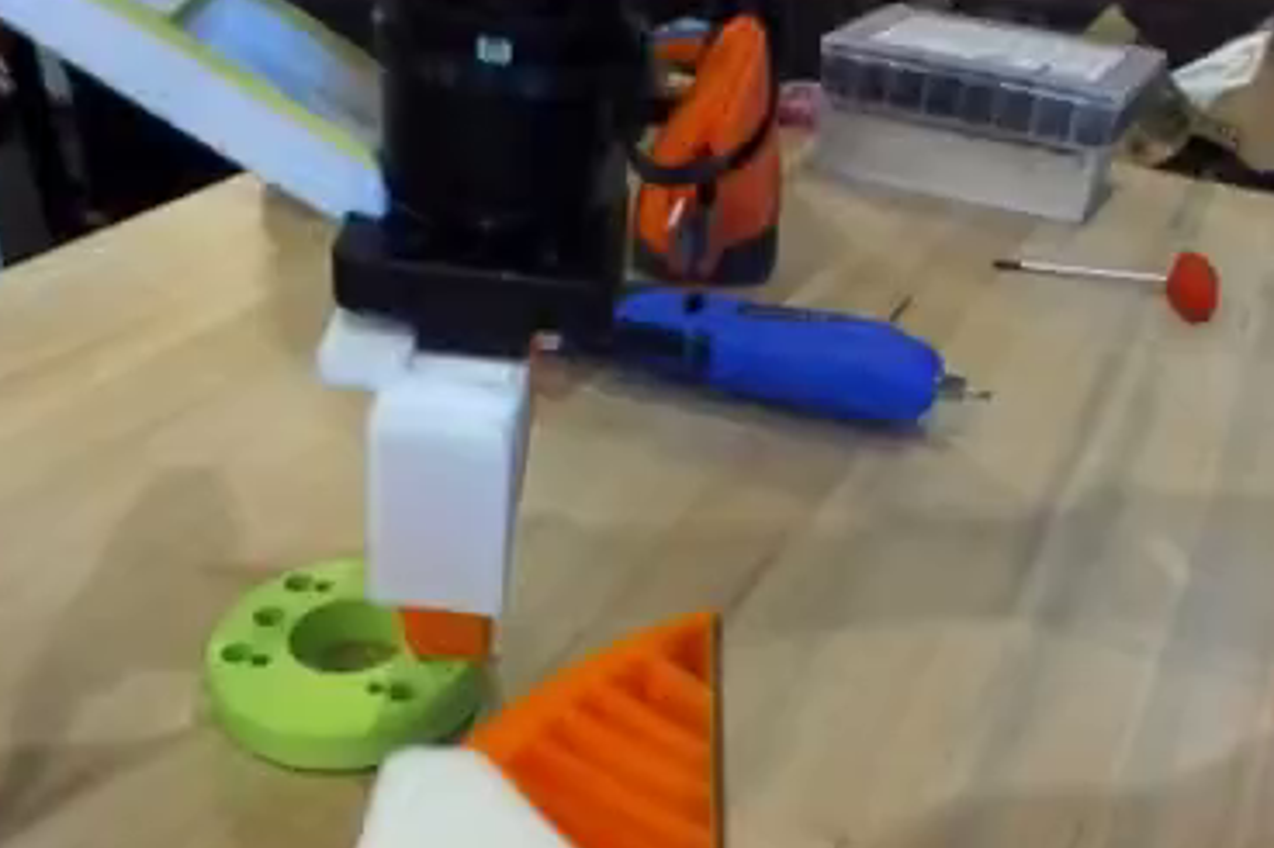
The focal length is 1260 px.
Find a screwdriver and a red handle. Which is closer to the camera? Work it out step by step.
Screwdriver: pixel (777, 351), depth ≈ 56.1 cm
Red handle: pixel (1196, 289), depth ≈ 69.4 cm
Comparison: 56.1 < 69.4
Closer to the camera: screwdriver
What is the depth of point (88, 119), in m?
2.410
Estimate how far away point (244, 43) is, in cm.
30.6
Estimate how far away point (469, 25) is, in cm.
26.5
